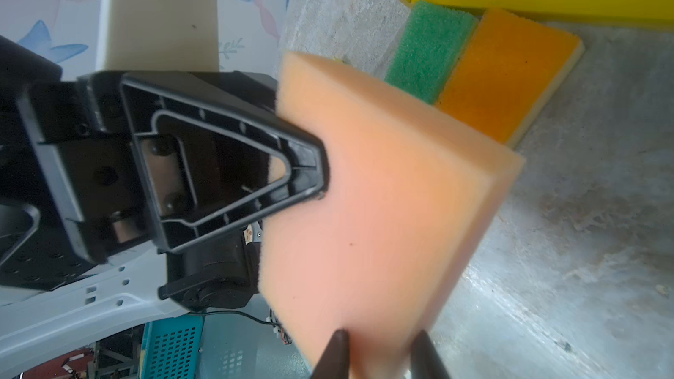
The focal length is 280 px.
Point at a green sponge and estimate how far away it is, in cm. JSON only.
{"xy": [438, 30], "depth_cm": 24.0}
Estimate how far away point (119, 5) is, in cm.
10.7
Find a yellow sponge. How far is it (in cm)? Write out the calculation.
Location: (520, 57)
Opposite edges: (464, 49), (550, 95)
Span in pixels = √((550 − 464)² + (95 − 49)²) = 98 px
Actual span ≈ 7.1 cm
Distance from the camera = focal length × actual span / span in pixels = 280 × 7.1 / 98 = 20.3 cm
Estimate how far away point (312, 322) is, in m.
0.11
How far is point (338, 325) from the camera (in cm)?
9.9
